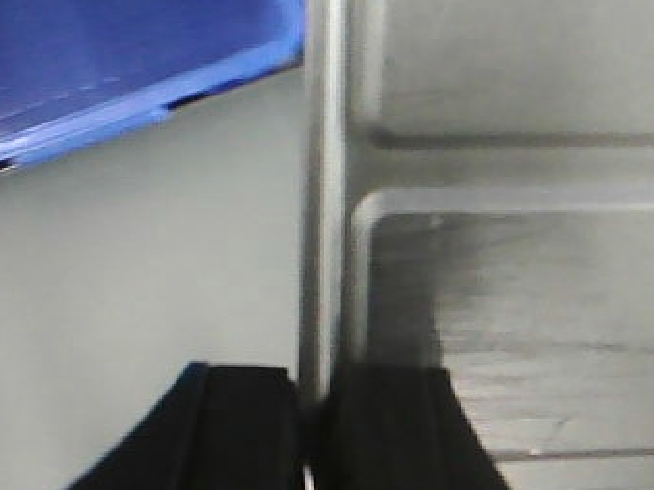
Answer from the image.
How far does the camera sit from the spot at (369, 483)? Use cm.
Close to 8.5 cm.
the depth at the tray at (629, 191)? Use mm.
About 141 mm.
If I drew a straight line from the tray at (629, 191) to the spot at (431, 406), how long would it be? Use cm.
Looks like 5.9 cm.
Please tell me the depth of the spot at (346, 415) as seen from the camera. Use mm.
The depth is 98 mm.
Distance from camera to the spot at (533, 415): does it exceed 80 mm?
Yes
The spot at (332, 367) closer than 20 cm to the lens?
Yes
